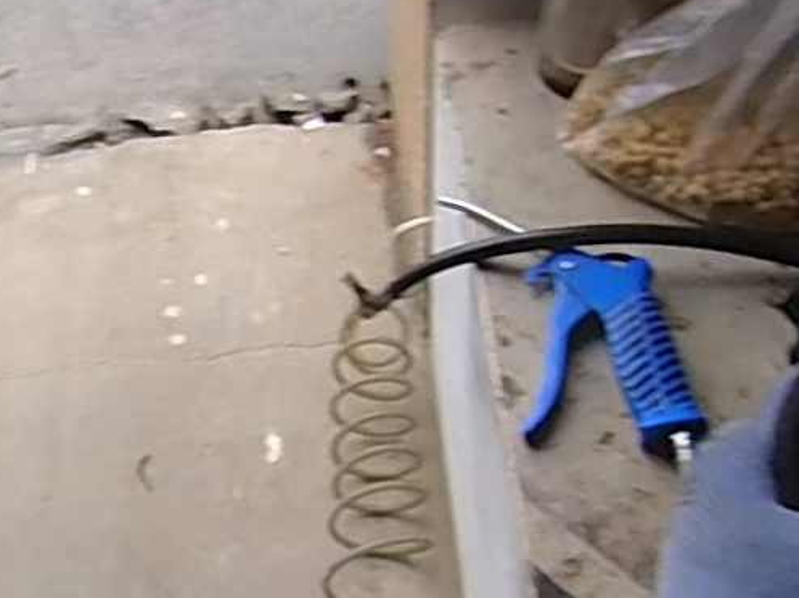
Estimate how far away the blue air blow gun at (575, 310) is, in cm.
54.4
